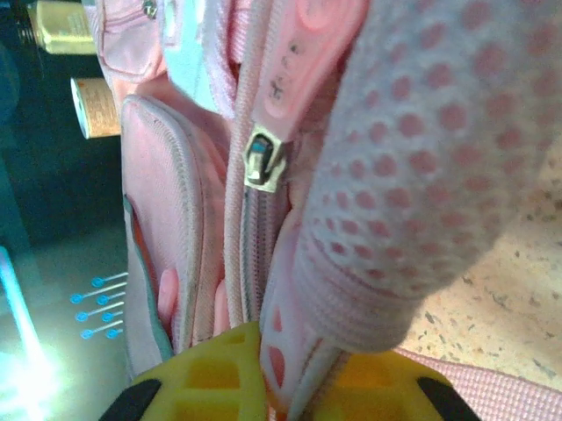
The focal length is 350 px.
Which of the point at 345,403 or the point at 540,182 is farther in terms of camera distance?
the point at 540,182

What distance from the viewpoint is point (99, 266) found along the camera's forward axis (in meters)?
0.619

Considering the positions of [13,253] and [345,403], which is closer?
[345,403]

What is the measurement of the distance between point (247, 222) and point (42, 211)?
601 mm

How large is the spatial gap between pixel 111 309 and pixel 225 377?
2.197 ft

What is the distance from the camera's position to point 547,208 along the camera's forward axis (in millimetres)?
98

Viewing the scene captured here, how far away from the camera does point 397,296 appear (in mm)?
51

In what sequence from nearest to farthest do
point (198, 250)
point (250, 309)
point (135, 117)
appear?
1. point (250, 309)
2. point (198, 250)
3. point (135, 117)

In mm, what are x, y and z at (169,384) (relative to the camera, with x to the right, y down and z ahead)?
(-21, 31, 62)

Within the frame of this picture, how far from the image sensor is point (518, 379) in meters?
0.116

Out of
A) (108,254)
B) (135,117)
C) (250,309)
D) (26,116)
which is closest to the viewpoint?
(250,309)

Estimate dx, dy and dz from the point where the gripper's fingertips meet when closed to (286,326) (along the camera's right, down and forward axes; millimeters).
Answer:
(-1, -15, -34)

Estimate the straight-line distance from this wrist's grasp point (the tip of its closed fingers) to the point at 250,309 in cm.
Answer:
1.4

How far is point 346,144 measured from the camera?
49 mm

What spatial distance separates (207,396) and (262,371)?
11 mm

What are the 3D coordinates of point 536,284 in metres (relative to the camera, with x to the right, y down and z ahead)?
(0.079, 0.022, 0.105)

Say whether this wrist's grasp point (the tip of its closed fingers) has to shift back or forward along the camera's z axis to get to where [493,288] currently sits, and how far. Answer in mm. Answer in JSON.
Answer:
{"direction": "forward", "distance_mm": 24}

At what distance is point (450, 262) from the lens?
0.048m

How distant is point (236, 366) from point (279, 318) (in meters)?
0.018

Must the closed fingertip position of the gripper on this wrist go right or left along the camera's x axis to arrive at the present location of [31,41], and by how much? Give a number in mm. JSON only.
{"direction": "left", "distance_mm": 278}

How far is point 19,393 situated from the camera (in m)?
0.577

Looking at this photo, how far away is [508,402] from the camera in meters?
0.119

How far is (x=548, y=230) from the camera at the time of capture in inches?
3.90

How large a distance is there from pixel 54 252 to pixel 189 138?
0.556m

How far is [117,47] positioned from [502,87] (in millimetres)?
275

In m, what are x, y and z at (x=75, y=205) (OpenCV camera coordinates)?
(-0.351, -0.014, 0.580)
